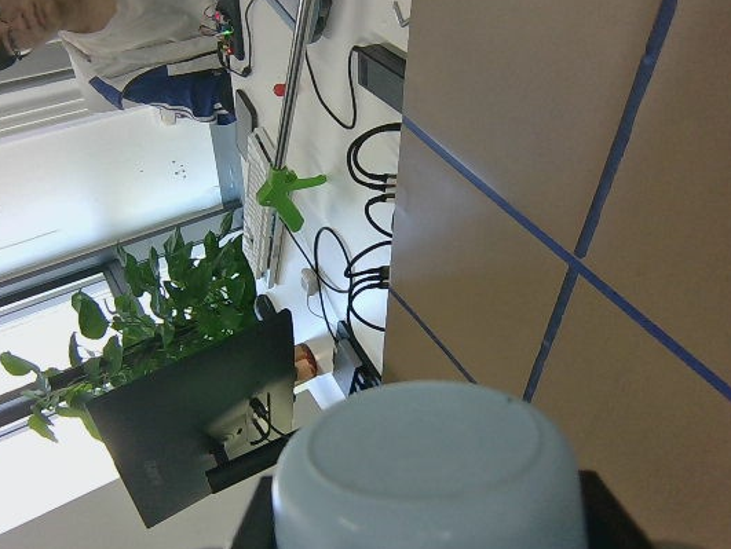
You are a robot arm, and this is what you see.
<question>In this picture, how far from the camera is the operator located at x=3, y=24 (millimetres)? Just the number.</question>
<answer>1203</answer>
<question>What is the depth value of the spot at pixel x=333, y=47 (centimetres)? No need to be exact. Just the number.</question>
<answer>86</answer>
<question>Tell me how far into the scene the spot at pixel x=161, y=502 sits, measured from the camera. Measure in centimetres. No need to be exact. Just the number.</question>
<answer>114</answer>
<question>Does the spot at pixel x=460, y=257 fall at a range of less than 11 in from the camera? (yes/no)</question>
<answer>no</answer>
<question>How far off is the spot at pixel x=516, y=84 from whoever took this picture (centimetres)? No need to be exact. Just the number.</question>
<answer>48</answer>
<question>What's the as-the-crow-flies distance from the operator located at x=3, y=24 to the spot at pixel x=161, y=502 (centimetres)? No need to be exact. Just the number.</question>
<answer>93</answer>
